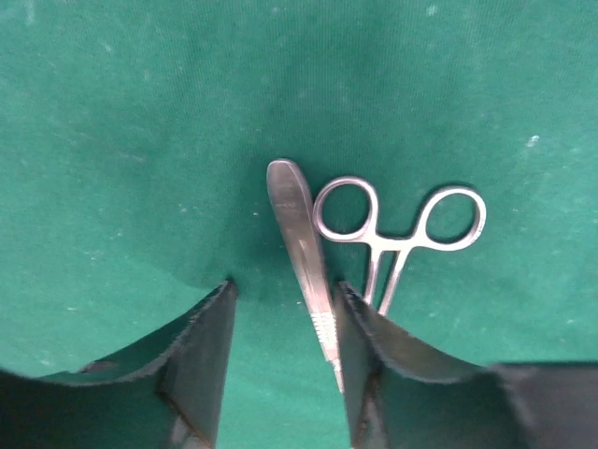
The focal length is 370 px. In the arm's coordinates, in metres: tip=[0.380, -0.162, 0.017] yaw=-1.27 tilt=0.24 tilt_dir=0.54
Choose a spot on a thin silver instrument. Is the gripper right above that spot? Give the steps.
Thin silver instrument: at (368, 236)
Going straight down, the gripper lands at: (285, 287)
Error right in the picture ≈ 0.031 m
Error up in the picture ≈ 0.029 m
Picture right, in the arm's axes = (cos(yaw), sin(yaw)) = (cos(-1.27), sin(-1.27)) = (0.296, -0.955)
Picture up, in the arm's axes = (-sin(yaw), cos(yaw)) = (0.955, 0.296)
Move = error right × picture right + error up × picture up = 0.031 × (0.296, -0.955) + 0.029 × (0.955, 0.296) = (0.037, -0.021) m
Goal = tip + move = (0.380, -0.162) + (0.037, -0.021) = (0.417, -0.183) m
Length of the move = √(0.037² + (-0.021)²) = 0.043 m
Lined up (within 0.02 m)? 0.043 ≥ 0.02, so no
